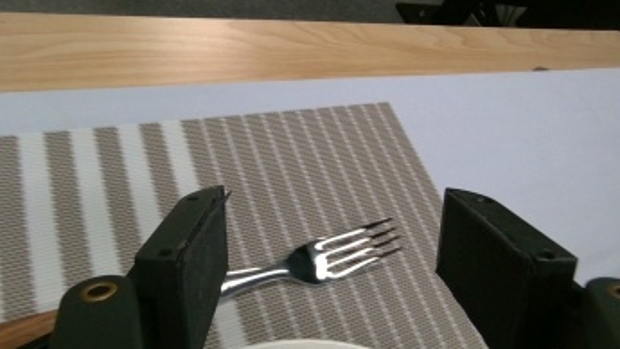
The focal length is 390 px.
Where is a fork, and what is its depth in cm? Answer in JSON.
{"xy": [333, 256], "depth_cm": 21.3}
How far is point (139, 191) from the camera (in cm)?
19.7
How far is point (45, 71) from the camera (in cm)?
23.8
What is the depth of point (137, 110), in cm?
21.9
